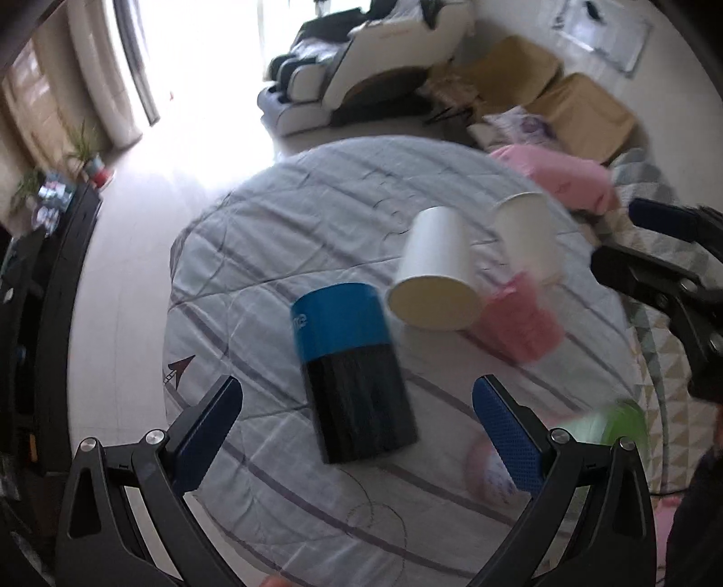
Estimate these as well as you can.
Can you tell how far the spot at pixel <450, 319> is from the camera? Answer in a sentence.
Measured from the camera, the spot at pixel <450, 319> is 0.205 m away.

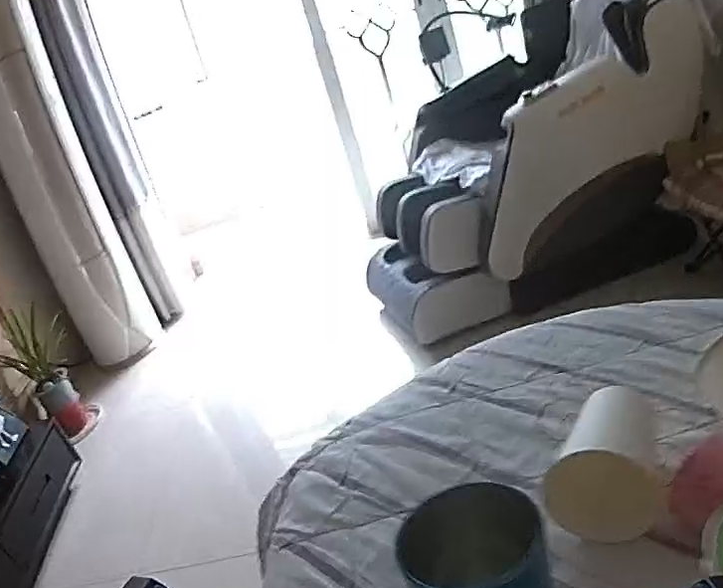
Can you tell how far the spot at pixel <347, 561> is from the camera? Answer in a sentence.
Measured from the camera, the spot at pixel <347, 561> is 0.373 m away.

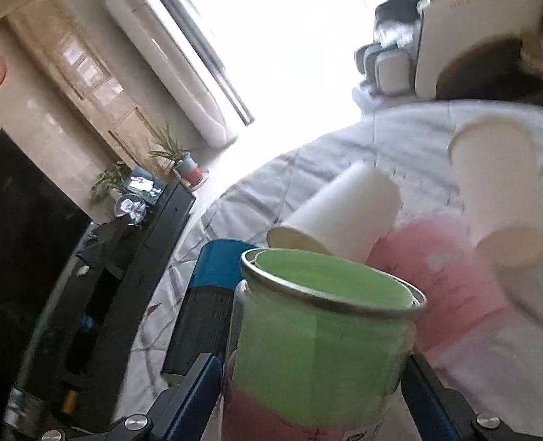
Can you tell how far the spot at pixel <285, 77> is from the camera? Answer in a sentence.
Measured from the camera, the spot at pixel <285, 77> is 2.881 m away.

